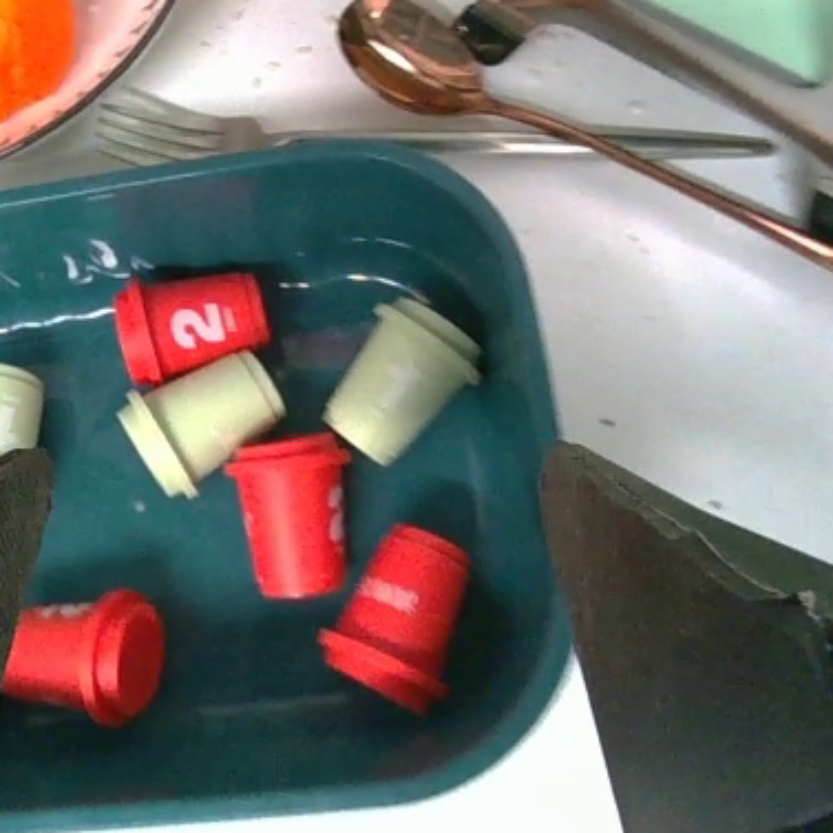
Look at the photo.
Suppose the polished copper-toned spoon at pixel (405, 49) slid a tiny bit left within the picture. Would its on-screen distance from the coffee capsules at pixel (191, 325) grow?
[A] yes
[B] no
[B]
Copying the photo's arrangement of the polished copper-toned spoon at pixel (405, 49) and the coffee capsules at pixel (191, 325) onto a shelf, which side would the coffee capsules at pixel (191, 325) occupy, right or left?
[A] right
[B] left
[B]
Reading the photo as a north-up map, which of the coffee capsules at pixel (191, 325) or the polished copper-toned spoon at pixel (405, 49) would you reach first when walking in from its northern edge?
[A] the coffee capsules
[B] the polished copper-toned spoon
[B]
